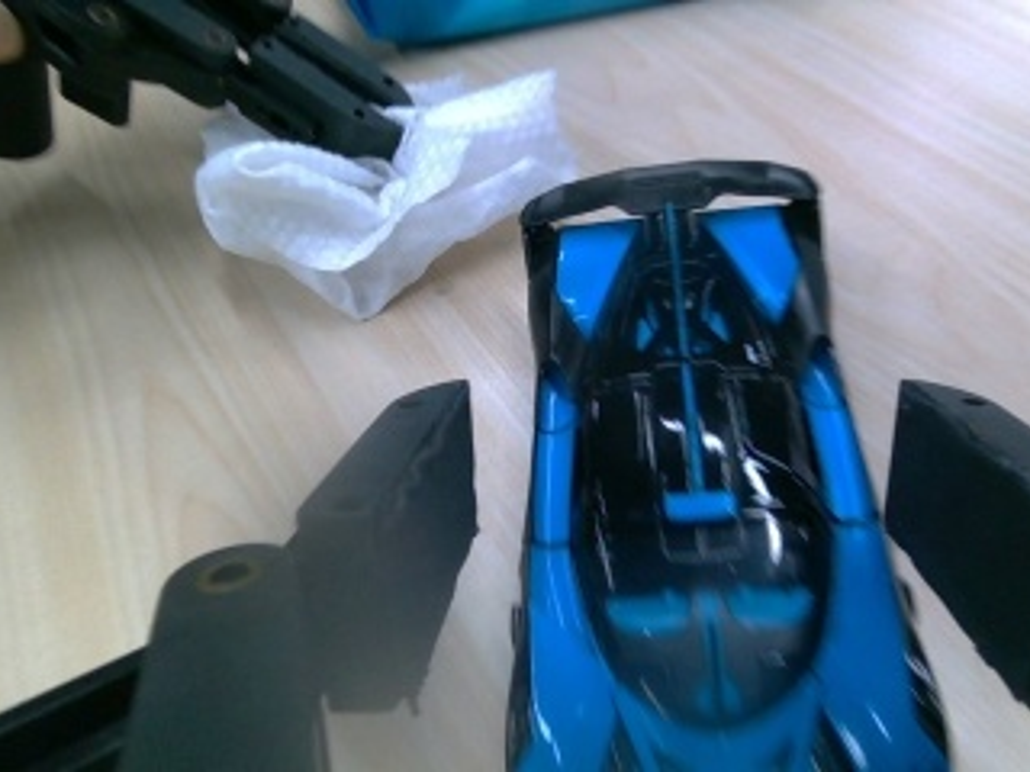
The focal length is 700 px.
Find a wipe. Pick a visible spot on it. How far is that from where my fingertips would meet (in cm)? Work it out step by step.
Where the fingertips would meet: at (675, 425), depth ≈ 11.2 cm
Wipe: at (329, 217), depth ≈ 17.8 cm
Forward = object depth - fingertip depth = 17.8 - 11.2 = 6.6 cm
Right of the fingertips ≈ -8.3 cm
Down from the fingertips ≈ -4.9 cm
Total distance = √(forward² + right² + down²) = √(6.6² + (-8.3)² + (-4.9)²) = 11.7 cm
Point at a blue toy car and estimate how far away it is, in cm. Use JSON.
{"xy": [712, 635], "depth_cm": 11.1}
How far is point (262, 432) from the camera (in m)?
0.175
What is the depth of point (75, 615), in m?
0.152
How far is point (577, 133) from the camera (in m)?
0.230
